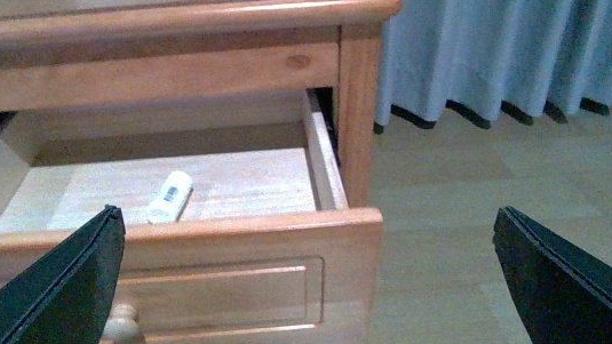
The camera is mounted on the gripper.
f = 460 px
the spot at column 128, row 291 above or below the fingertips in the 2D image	Below
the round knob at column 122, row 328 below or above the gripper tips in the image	Below
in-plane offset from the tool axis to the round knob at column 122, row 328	Left 11.0 centimeters; down 21.2 centimeters
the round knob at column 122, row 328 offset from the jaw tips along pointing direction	12.4 centimeters
